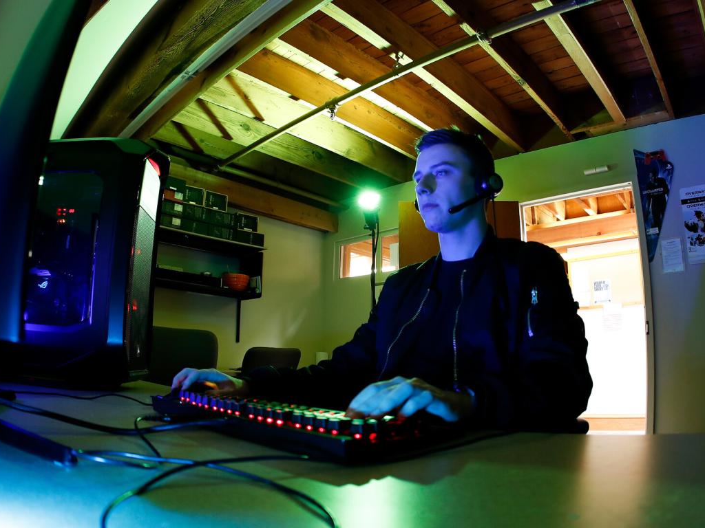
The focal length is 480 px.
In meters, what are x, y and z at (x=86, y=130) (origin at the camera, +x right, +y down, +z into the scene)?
(-1.87, -0.94, 3.26)

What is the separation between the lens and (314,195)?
533 centimetres

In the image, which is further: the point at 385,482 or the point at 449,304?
the point at 449,304

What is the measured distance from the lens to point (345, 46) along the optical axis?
124 inches

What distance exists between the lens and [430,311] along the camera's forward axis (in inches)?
46.3

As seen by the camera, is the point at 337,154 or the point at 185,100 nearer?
the point at 185,100

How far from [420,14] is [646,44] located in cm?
133

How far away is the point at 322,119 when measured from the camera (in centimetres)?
409

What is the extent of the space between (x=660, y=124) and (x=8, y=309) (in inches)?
170

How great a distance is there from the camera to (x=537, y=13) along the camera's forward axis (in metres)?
2.51

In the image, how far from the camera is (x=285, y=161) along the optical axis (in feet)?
16.2

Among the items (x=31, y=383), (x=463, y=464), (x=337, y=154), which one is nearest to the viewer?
(x=463, y=464)

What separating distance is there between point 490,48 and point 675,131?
1.73 m

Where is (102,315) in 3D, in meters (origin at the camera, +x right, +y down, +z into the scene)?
(-0.51, 0.11, 0.95)

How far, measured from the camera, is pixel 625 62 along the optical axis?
135 inches

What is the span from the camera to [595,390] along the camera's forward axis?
18.5ft

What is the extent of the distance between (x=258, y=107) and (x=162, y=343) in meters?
2.27

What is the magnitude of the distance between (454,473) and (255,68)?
3.24 m

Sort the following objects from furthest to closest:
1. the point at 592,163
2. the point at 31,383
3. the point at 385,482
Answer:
the point at 592,163 → the point at 31,383 → the point at 385,482

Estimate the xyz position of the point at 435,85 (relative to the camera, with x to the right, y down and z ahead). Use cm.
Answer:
(57, -125, 336)

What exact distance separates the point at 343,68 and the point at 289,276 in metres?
2.73

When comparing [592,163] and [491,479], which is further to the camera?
[592,163]

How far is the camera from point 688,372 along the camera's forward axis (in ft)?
10.8
